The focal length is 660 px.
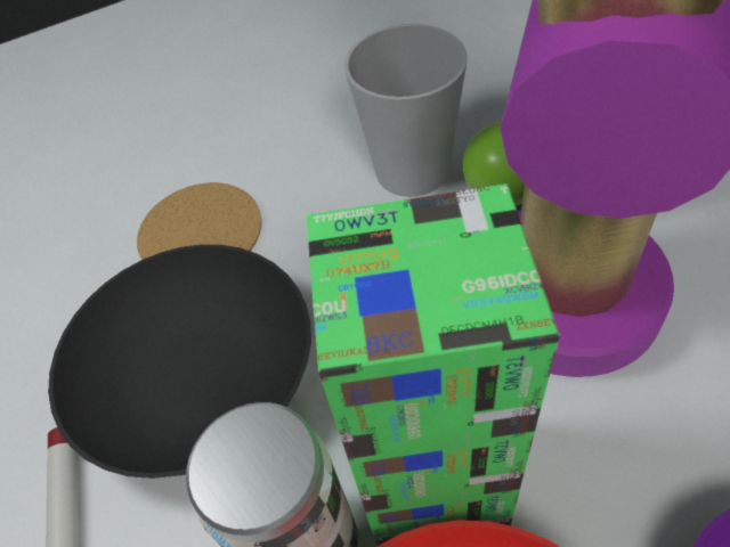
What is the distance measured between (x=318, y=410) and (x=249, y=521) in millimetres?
172

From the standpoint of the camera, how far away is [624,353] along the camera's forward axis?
1.362 feet

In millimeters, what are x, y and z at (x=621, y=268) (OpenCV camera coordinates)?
(150, -3, 386)

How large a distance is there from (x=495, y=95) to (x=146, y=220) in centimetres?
33.5

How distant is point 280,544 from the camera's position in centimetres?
28.1

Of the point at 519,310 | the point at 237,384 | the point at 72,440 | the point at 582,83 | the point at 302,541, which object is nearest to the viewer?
the point at 519,310

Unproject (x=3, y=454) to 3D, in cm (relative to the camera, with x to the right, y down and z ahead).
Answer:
(-24.5, 12.3, 44.6)

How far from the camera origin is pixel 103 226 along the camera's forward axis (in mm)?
565

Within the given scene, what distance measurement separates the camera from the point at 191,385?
0.458 metres

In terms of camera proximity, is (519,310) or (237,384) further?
(237,384)

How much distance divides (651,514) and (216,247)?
1.085 feet

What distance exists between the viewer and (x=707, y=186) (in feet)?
0.954

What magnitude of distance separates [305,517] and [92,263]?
1.123 feet

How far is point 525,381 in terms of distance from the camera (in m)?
0.231

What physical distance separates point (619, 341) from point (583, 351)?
0.024 metres

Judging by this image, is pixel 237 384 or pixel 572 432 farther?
pixel 237 384

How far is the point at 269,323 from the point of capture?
471 mm

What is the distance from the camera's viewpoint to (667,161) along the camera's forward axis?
0.286 m

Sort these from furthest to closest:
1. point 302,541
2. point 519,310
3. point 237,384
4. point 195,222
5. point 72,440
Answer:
point 195,222
point 237,384
point 72,440
point 302,541
point 519,310

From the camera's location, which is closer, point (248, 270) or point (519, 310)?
point (519, 310)

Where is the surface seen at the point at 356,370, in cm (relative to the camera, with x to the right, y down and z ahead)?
(-0.3, 3.1, 21.2)

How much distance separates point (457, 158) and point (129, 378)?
1.047ft

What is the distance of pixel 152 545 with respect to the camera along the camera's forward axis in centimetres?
39.9
